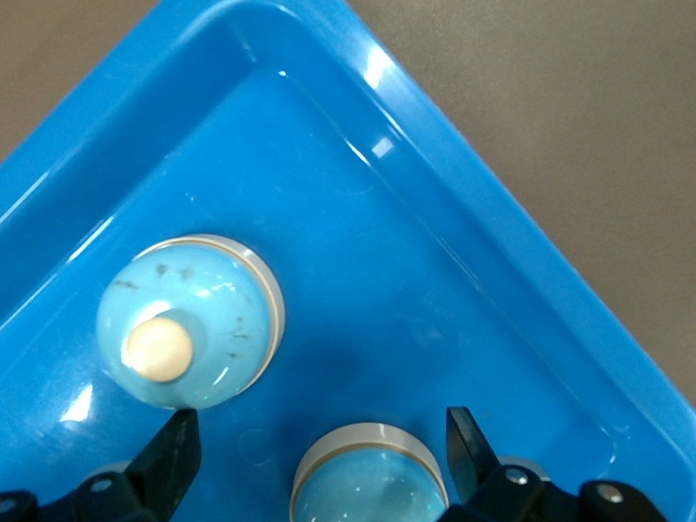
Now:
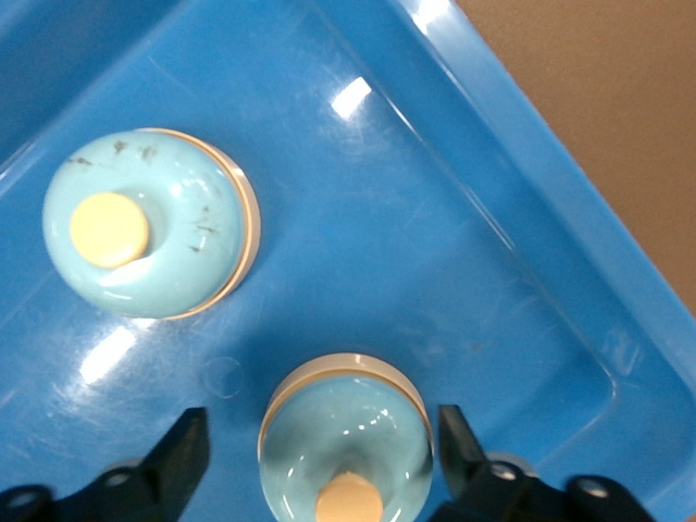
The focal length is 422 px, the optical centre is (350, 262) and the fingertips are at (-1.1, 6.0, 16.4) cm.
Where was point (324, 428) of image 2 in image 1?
[350, 501]
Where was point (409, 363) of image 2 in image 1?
[427, 429]
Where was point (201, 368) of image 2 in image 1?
[236, 439]
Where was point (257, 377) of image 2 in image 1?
[285, 447]
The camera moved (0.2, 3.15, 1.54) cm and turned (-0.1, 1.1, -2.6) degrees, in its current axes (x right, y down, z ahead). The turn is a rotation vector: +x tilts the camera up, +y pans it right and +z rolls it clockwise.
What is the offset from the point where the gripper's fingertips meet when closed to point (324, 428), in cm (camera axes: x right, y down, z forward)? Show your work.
Match in image 1: (350, 501)
Lens distortion: small
Without the rotation = (350, 501) rotated by (0.1, -1.1, 2.6) degrees = (331, 500)
Disparity in y = 500 - 428 = 72 px
Pixels from centre = 500 - 262 = 238 px
Depth = (focal length * move down - pixels from centre * move ahead) / disparity = (422 * 3.15 - 238 * 1.54) / 72 = (1329.3 - 366.52) / 72 = 962.78 / 72 = 13.4 cm
Right of the camera = (x - centre x) * depth / focal length = (324 - 350) * 13.4 / 422 = -0.8 cm
Down from the camera = (y - centre y) * depth / focal length = (428 - 262) * 13.4 / 422 = 5.3 cm
Offset = (right, down, depth) - fingertips = (-0.8, 5.3, 13.4) - (-1.1, 6.0, 16.4) = (0.3, -0.7, -3.0) cm
If I closed now, would that point be between the fingertips? maybe
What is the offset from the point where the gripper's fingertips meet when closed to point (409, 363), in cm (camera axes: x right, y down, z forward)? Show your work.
Match in image 1: (427, 429)
Lens distortion: small
Without the rotation = (427, 429) rotated by (0.1, -1.1, 2.6) degrees = (411, 431)
Disparity in y = 431 - 363 = 68 px
Pixels from centre = 431 - 262 = 169 px
Depth = (focal length * move down - pixels from centre * move ahead) / disparity = (422 * 3.15 - 169 * 1.54) / 68 = (1329.3 - 260.26) / 68 = 1069.04 / 68 = 15.7 cm
Right of the camera = (x - centre x) * depth / focal length = (409 - 350) * 15.7 / 422 = 2.2 cm
Down from the camera = (y - centre y) * depth / focal length = (363 - 262) * 15.7 / 422 = 3.8 cm
Offset = (right, down, depth) - fingertips = (2.2, 3.8, 15.7) - (-1.1, 6.0, 16.4) = (3.3, -2.2, -0.7) cm
If I closed now, would that point be between the fingertips? no
